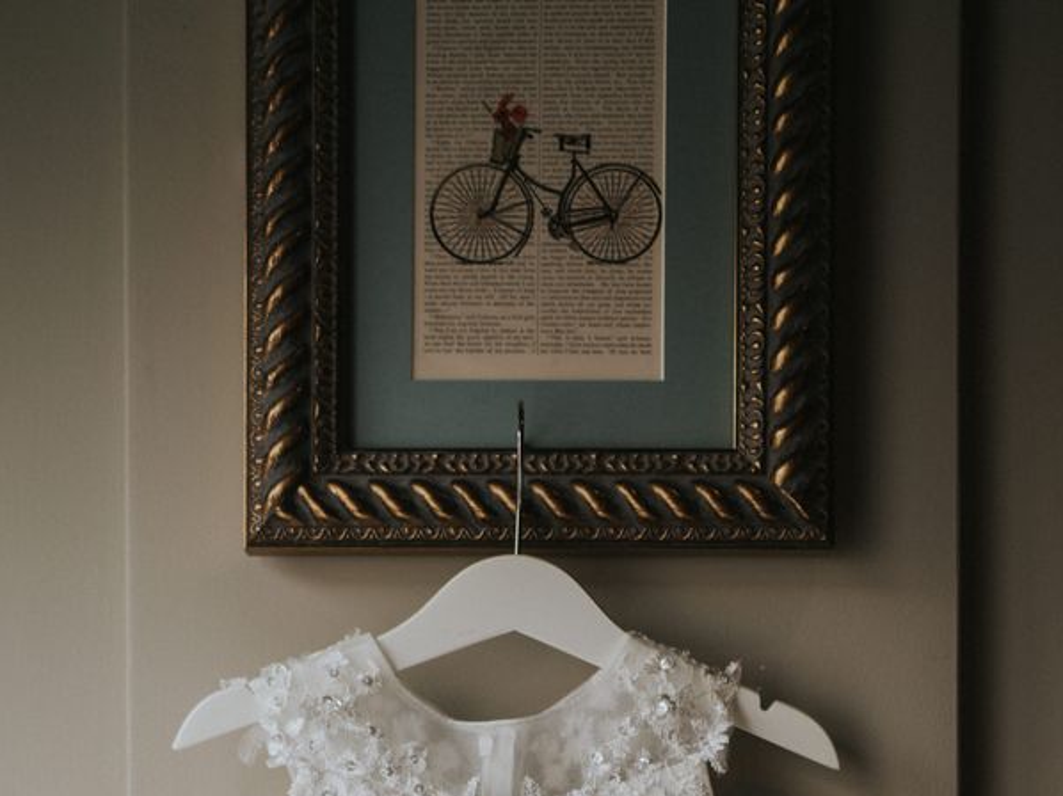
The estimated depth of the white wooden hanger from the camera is four feet.
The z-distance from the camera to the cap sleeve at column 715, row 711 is four feet.
